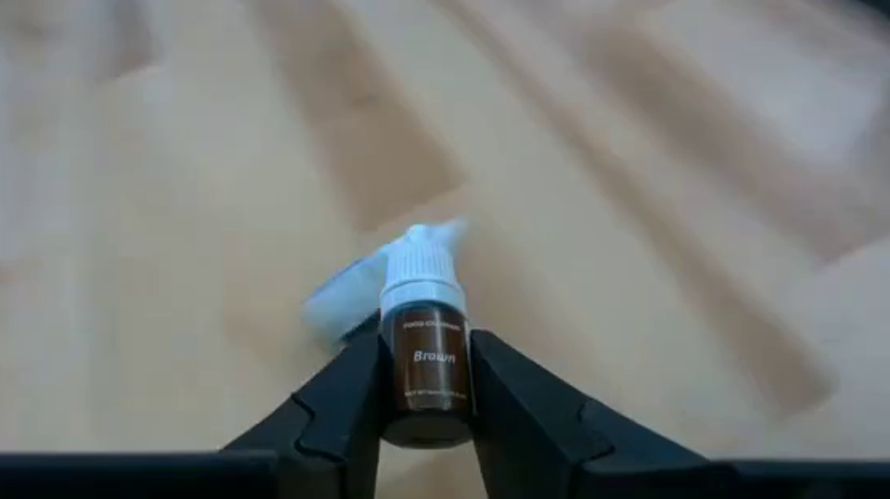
The camera sees the small dark food coloring vial at [421, 294] at a depth of 0.101m.
To fit around the small dark food coloring vial at [421, 294], the fingers should spread 0.016m.
In real life, the small dark food coloring vial at [421, 294] is about 0.047m long.
